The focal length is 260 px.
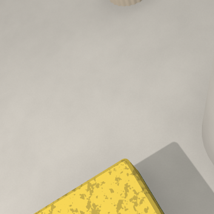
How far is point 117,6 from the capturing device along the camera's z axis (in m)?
0.25

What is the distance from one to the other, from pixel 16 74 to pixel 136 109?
0.13 m

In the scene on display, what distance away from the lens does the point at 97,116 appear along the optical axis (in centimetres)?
21.0

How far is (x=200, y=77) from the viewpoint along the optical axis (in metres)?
0.20

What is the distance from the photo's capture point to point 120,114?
205 millimetres

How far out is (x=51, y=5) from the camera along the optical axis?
278 millimetres

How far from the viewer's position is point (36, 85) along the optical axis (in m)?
0.24

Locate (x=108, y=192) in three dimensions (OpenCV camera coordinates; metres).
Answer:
(0.001, 0.049, 0.145)

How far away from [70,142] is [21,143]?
0.153 ft

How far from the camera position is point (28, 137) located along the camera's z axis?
220 millimetres

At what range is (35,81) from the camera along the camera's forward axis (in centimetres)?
24.3

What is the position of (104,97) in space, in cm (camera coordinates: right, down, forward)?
(-0.3, -0.7, 21.6)

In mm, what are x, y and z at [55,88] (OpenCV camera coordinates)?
(-46, -17, 233)

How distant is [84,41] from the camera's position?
0.25 metres
